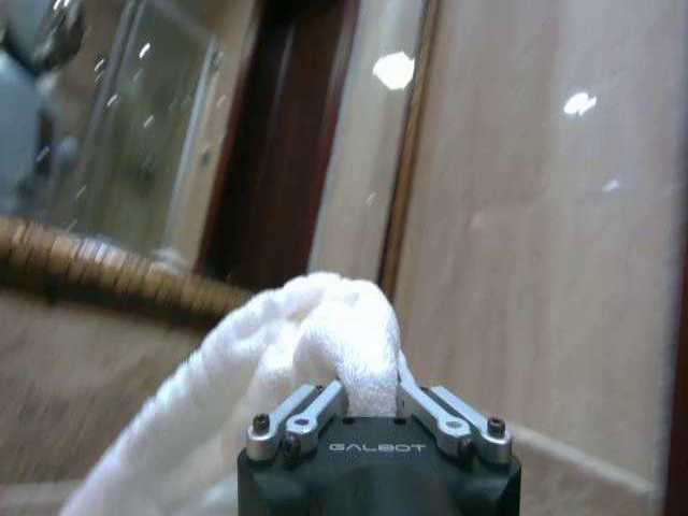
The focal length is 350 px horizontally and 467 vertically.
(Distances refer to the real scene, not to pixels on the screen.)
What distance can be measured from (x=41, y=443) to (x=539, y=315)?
59.5 centimetres

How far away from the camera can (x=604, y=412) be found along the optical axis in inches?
17.69

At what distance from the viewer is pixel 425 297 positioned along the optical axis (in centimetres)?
66.7

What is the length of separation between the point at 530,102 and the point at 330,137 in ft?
1.687

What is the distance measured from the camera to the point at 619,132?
512 millimetres

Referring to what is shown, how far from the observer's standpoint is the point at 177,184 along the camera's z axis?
1708 mm

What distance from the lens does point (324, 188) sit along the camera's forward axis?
93.7 centimetres

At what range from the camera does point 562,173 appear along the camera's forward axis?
0.553m

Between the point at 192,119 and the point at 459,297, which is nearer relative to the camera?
the point at 459,297

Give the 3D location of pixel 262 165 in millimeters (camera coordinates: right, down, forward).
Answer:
(-342, -282, 1377)

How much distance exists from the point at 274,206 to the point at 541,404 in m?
0.980

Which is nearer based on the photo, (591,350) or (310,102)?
(591,350)

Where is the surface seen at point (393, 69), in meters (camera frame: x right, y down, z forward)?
(0.110, -0.356, 0.866)

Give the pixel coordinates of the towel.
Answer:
(321, 334)

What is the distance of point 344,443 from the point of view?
0.121 metres

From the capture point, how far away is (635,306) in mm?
454

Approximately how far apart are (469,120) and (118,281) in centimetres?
62.7

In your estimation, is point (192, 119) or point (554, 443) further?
point (192, 119)
